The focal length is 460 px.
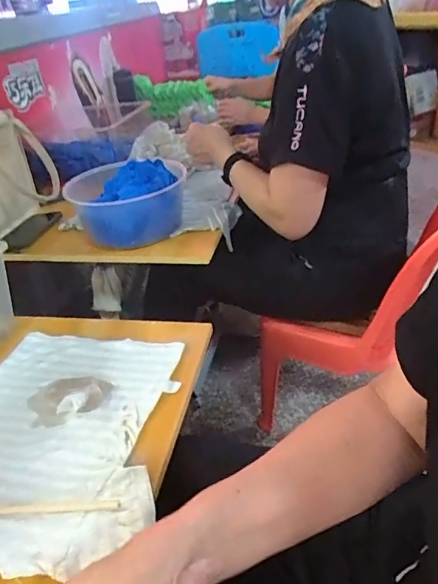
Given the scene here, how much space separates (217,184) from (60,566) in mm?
807

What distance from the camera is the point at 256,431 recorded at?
114.7 cm

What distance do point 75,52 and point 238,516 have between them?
1.588m

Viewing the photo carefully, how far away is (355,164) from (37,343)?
1.940 ft

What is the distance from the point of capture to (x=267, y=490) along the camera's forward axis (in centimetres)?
33.7

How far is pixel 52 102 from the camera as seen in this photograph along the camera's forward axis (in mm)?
1345

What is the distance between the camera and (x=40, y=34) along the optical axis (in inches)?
49.78

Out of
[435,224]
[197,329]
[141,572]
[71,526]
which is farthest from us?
[435,224]

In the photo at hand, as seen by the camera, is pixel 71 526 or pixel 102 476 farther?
pixel 102 476

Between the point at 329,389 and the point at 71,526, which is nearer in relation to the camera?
the point at 71,526

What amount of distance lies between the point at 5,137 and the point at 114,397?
58.7 centimetres

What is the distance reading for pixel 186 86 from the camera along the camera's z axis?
1814 mm

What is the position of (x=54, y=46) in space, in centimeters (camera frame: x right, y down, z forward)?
(-48.6, -72.3, 136.2)

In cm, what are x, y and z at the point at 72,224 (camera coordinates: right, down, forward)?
(-29.9, -13.8, 94.3)

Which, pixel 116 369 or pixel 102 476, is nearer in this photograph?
pixel 102 476

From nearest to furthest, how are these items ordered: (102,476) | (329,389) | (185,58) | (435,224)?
(102,476) → (435,224) → (329,389) → (185,58)

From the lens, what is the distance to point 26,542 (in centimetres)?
43.5

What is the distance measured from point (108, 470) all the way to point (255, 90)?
60.12 inches

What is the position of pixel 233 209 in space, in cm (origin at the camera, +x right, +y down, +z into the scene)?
(2.9, -16.8, 94.1)

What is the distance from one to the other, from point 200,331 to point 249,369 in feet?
2.165

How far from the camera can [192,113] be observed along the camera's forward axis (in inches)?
63.55

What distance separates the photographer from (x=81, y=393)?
55.7cm

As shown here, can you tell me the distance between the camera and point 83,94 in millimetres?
1615
